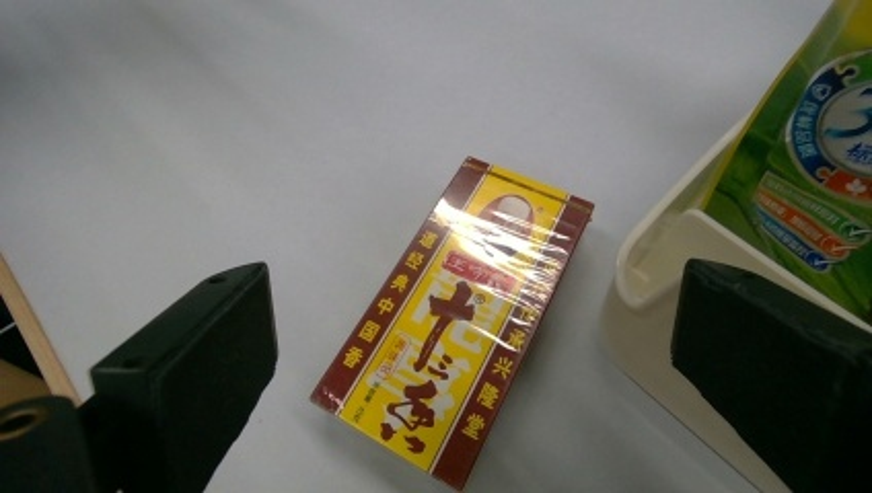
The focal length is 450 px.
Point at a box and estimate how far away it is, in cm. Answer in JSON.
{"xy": [416, 381], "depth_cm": 15.2}
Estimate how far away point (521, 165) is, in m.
0.225
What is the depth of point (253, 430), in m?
0.170
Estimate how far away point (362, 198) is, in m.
0.220
